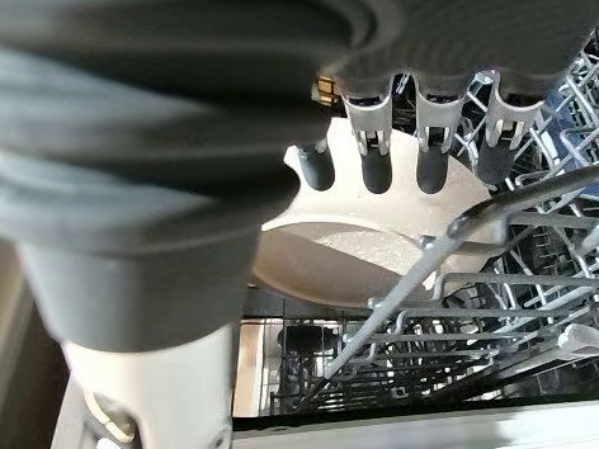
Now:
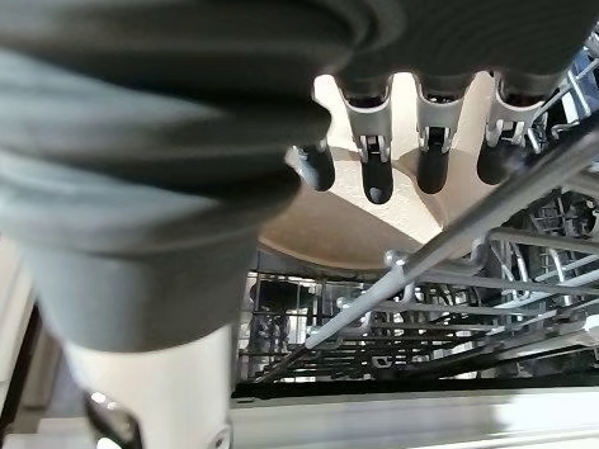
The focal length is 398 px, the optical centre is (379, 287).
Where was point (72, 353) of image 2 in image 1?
on the gripper
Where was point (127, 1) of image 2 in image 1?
on the gripper
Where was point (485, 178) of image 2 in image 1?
on the gripper
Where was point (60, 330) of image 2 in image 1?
on the gripper
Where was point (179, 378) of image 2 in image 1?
on the gripper
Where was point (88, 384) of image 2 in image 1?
on the gripper
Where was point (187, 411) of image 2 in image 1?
on the gripper
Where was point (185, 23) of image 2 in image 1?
on the gripper
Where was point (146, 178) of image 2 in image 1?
on the gripper
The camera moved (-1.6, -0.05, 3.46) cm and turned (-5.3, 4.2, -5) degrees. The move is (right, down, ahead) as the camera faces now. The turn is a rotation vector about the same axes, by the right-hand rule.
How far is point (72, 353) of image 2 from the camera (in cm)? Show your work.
In image 1: it moves with the camera, so can't triangulate
Depth by eye ~ 6.2 cm
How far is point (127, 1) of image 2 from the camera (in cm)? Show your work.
In image 1: it moves with the camera, so can't triangulate
Depth by eye ~ 3.8 cm
